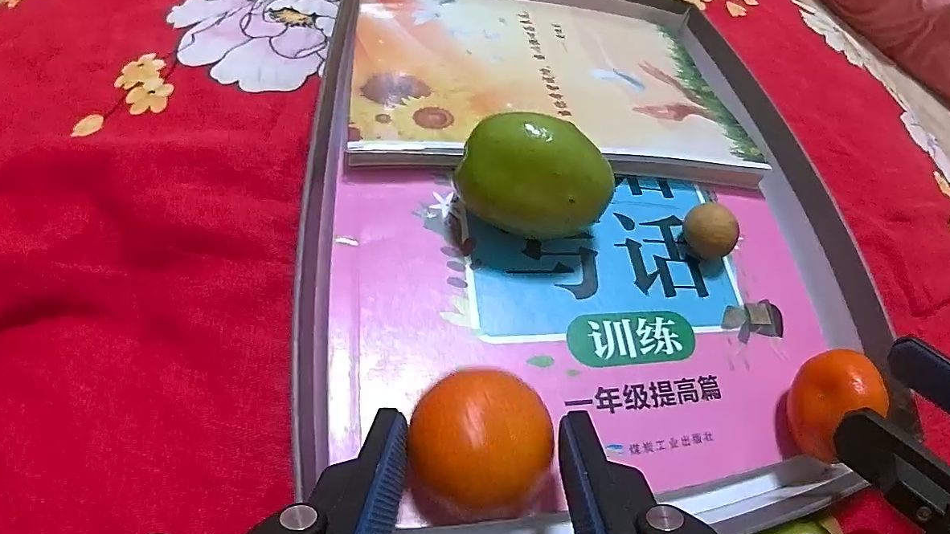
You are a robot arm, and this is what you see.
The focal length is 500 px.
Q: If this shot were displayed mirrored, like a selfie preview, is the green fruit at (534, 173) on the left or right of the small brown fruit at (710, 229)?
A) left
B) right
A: B
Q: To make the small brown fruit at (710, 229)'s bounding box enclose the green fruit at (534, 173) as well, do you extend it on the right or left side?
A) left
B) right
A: A
